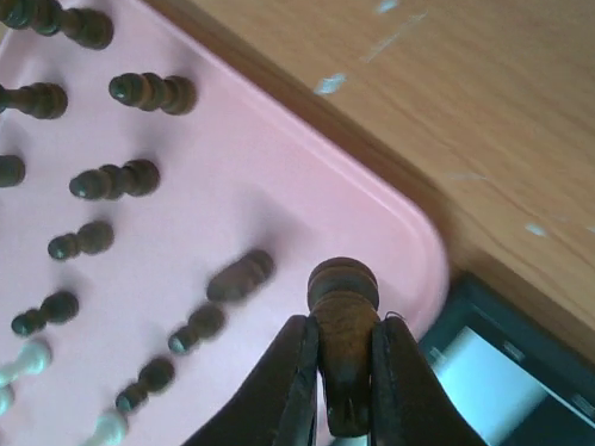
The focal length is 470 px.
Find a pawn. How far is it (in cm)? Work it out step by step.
Location: (94, 237)
Edge pixels: (51, 256), (112, 229)
Span in the image = √((112 − 51)² + (256 − 229)²) = 67 px
Actual span ≈ 2.8 cm
Depth = focal length × actual span ÷ span in the image = 470 × 2.8 ÷ 67 = 19.6 cm
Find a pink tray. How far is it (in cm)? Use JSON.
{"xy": [253, 178], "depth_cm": 20.2}
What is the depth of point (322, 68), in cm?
19.4
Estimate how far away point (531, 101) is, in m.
0.179
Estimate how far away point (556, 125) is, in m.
0.178
